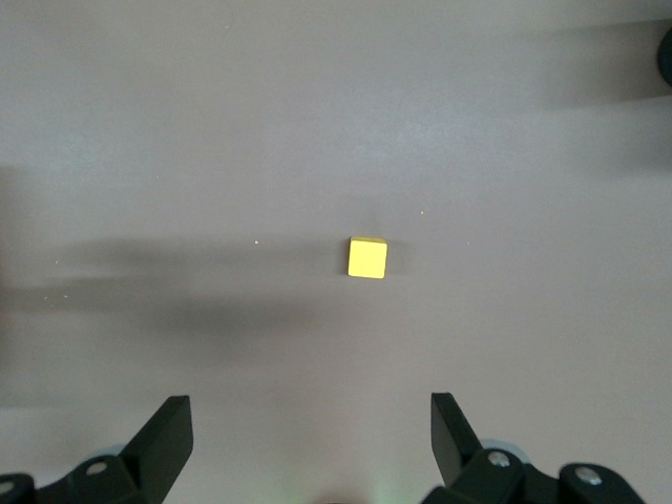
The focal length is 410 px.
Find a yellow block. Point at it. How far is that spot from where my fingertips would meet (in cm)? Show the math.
Where the fingertips would meet: pixel (311, 401), depth ≈ 16.4 cm
Yellow block: pixel (368, 261), depth ≈ 56.2 cm
Forward = object depth - fingertip depth = 56.2 - 16.4 = 39.8 cm
Right of the fingertips ≈ 5.1 cm
Down from the fingertips ≈ -4.8 cm
Distance = sqrt(forward^2 + right^2 + down^2) = sqrt(39.8^2 + 5.1^2 + (-4.8)^2) = 40.4 cm
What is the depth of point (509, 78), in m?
0.55
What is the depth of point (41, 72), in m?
0.57
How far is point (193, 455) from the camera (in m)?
0.68
